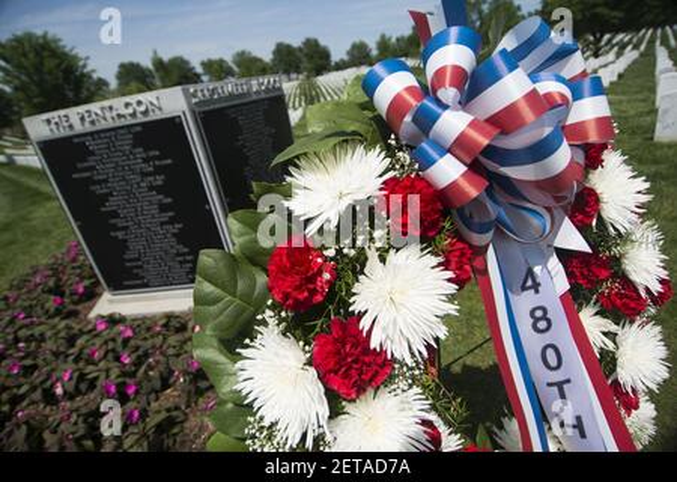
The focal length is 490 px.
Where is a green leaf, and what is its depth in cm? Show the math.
Location: (315, 145)
Edges: (273, 160), (358, 133)
Size in the image = sqrt((358 - 273)**2 + (160 - 133)**2) = 89 px
Physical size ~ 9.1 cm
Distance from the camera = focal length * physical size / size in the image = 490 * 9.1 / 89 = 50.1 cm
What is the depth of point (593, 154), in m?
0.559
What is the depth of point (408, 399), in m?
0.482
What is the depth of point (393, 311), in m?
0.457
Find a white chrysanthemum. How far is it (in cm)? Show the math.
Location: (283, 386)
Edges: (258, 329), (312, 445)
Size in the image = sqrt((312 - 258)**2 + (445 - 329)**2) = 128 px
Physical size ~ 12.2 cm
Distance from the camera = focal length * physical size / size in the image = 490 * 12.2 / 128 = 46.7 cm
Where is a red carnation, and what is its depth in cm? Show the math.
Location: (349, 359)
Edges: (327, 333), (373, 387)
Size in the image = sqrt((373 - 327)**2 + (387 - 333)**2) = 71 px
Physical size ~ 6.7 cm
Distance from the camera = focal length * physical size / size in the image = 490 * 6.7 / 71 = 46.2 cm
